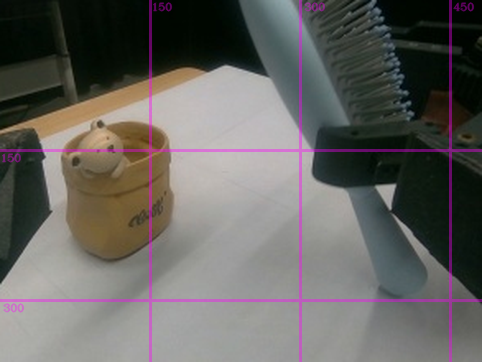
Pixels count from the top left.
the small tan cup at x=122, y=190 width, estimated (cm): 7
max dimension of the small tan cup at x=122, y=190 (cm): 10
